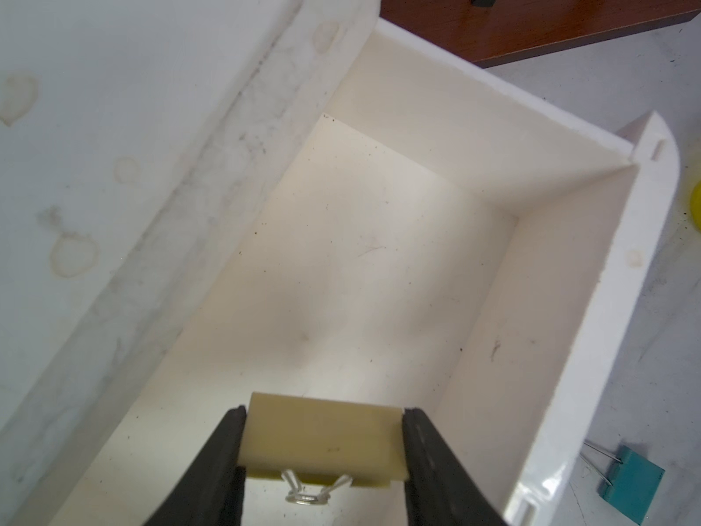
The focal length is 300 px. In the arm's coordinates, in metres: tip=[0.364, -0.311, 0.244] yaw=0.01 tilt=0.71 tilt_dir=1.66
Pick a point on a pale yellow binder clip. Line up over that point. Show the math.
Pale yellow binder clip: at (322, 437)
Where the gripper would land: (330, 425)
Offset right in the image ~ -0.001 m
Offset up in the image ~ 0.000 m
Image right, in the arm's axes = (cos(yaw), sin(yaw)) = (cos(0.01), sin(0.01)) = (1.000, 0.010)
Image up, in the arm's axes = (-sin(yaw), cos(yaw)) = (-0.010, 1.000)
Move = offset right * image right + offset up * image up = -0.001 * (1.000, 0.010) + 0.000 * (-0.010, 1.000) = (-0.001, 0.000) m
Target = tip + move = (0.364, -0.311) + (-0.001, 0.000) = (0.363, -0.311) m
Length of the move = sqrt((-0.001)**2 + 0.000**2) = 0.001 m
Lined up already (within 0.02 m)? 0.001 < 0.02, so yes
